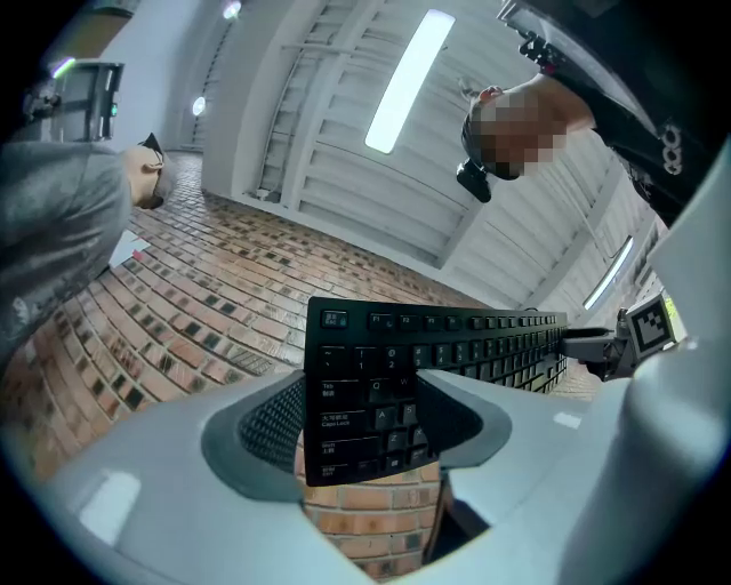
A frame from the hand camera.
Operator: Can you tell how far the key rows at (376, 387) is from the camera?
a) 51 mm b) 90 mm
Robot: b)
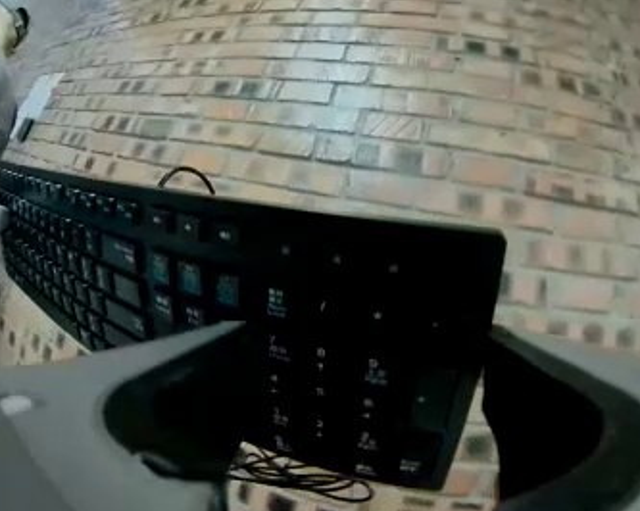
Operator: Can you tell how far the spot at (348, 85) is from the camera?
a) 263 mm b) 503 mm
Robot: b)
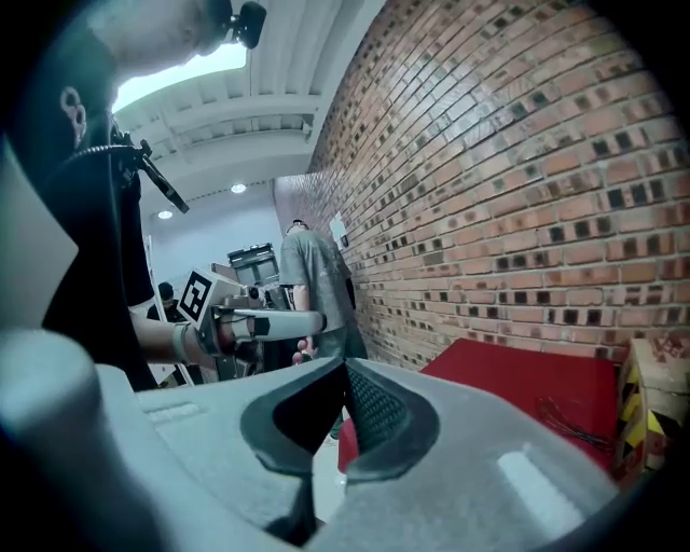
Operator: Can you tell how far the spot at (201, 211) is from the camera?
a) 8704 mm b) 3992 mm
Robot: b)
